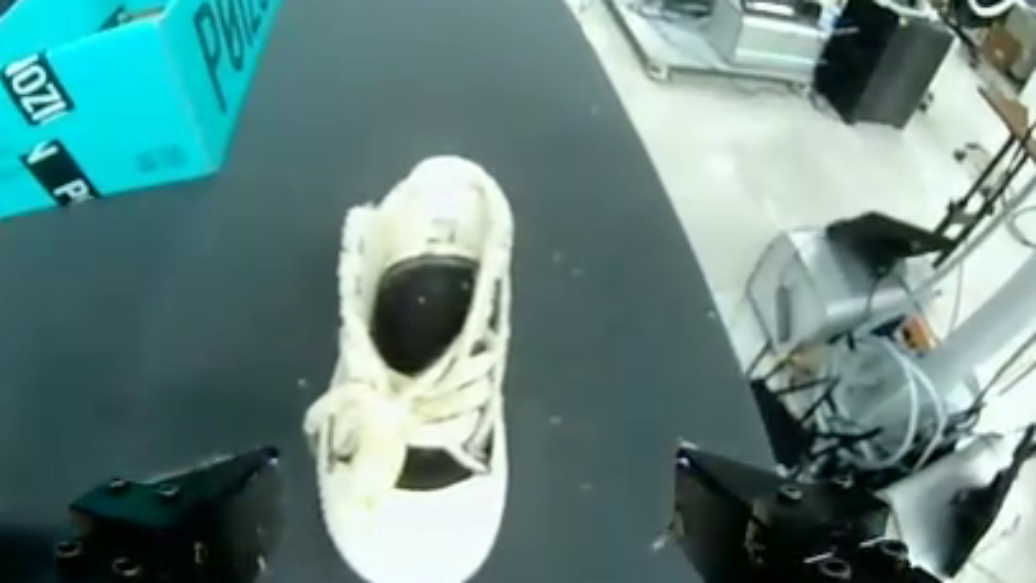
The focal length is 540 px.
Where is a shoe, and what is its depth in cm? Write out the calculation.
Pixel: (411, 385)
Opposite edges: (335, 373), (503, 377)
Apparent size = sqrt((503 - 335)^2 + (377 - 373)^2) = 168 px
Actual size ≈ 7.7 cm
Distance from the camera = focal length * actual size / apparent size = 540 * 7.7 / 168 = 24.8 cm
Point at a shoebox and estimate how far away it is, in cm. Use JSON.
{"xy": [118, 64], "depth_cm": 30.5}
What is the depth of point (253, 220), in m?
0.388
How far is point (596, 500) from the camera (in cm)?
28.1
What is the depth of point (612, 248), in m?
0.391
